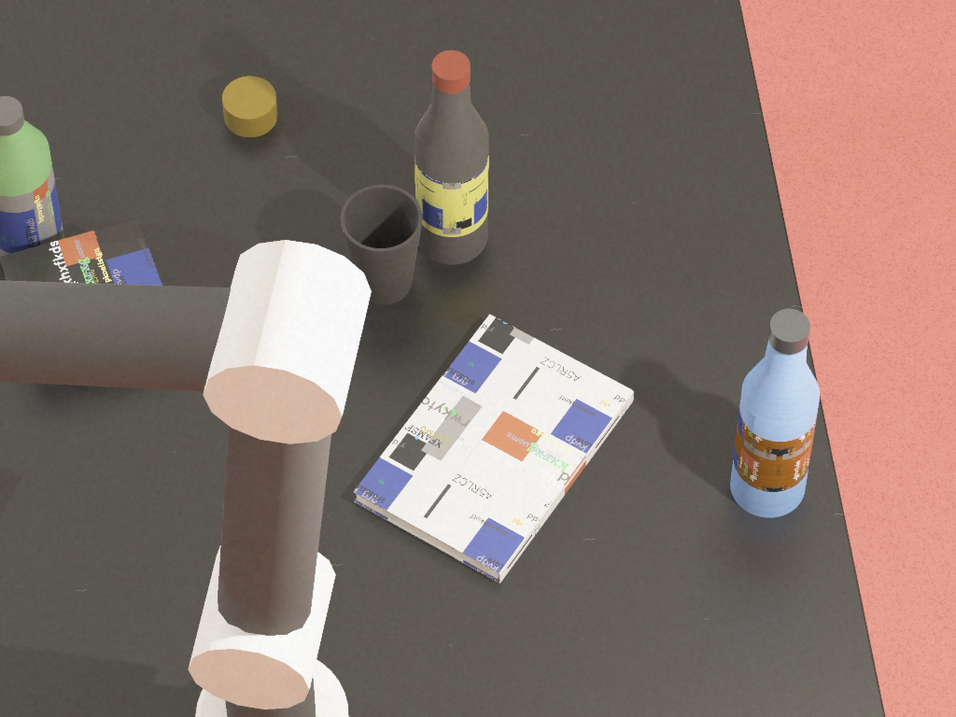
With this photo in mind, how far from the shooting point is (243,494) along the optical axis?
2.305m

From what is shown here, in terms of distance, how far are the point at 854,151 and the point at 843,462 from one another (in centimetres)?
39.5

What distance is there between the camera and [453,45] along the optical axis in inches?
119.13

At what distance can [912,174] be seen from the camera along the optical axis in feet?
12.258

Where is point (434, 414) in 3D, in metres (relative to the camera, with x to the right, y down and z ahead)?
(-0.035, 0.045, 2.800)

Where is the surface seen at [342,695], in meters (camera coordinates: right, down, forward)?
(-0.103, 0.256, 2.640)

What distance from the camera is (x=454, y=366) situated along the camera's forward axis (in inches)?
111.22

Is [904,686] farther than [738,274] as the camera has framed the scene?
Yes

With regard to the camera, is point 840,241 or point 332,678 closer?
point 332,678

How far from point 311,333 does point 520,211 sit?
0.798 meters

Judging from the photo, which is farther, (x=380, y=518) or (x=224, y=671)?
(x=380, y=518)

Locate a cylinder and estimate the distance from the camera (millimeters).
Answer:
(249, 106), 2956 millimeters

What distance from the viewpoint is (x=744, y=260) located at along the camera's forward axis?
114.27 inches

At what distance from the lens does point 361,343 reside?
2856mm

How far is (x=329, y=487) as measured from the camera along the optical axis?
9.121 feet

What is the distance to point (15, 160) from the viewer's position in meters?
2.778

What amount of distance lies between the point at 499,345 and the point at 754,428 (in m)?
0.265

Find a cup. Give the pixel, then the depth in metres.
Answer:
(383,239), 2.878 metres

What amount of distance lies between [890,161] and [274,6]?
0.939 m
